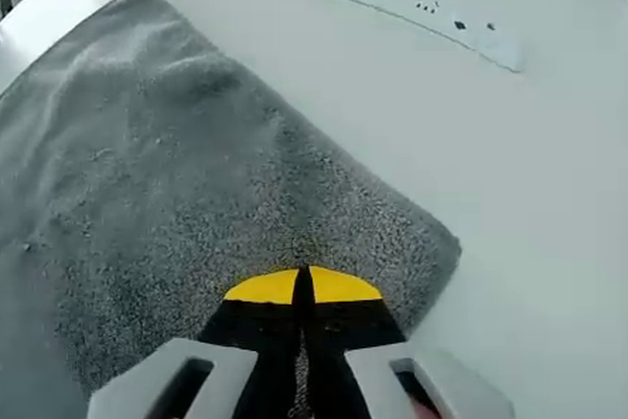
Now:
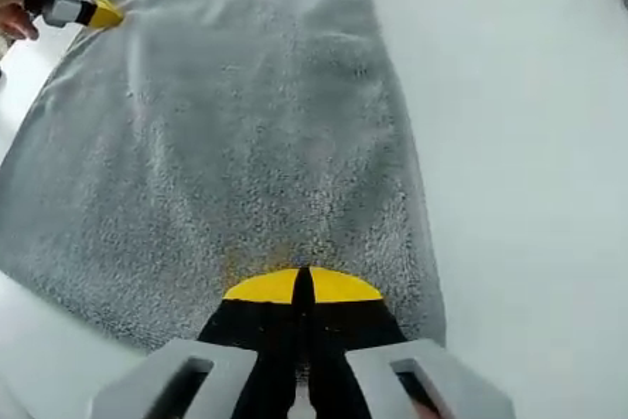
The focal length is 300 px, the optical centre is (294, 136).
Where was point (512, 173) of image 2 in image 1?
out of view
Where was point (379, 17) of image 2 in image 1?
[423, 323]
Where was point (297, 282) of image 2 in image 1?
on the gripper
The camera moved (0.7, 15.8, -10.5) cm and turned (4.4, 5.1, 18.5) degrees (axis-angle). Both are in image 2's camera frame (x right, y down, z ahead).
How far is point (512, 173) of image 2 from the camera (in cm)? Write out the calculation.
In image 1: out of view, so can't triangulate
Depth ≈ 12.8 cm
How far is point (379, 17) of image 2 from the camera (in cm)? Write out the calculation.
In image 1: (423, 323)
Lens distortion: too large to triangulate
Depth ≈ 20.8 cm
